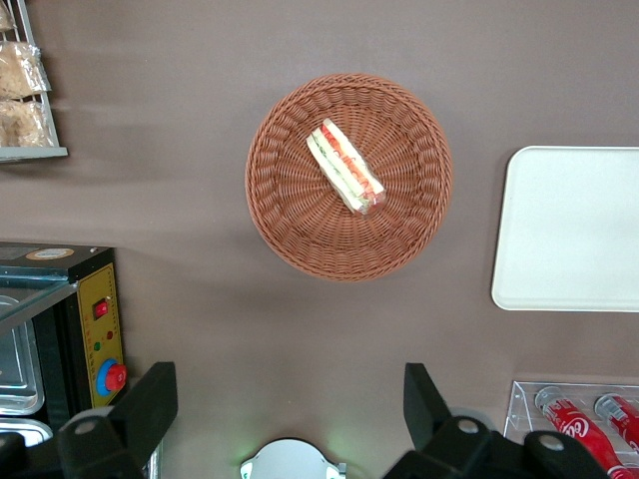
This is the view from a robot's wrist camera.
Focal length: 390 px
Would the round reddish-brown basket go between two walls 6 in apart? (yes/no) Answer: no
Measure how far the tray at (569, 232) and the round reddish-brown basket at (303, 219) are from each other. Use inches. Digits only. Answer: 16.7
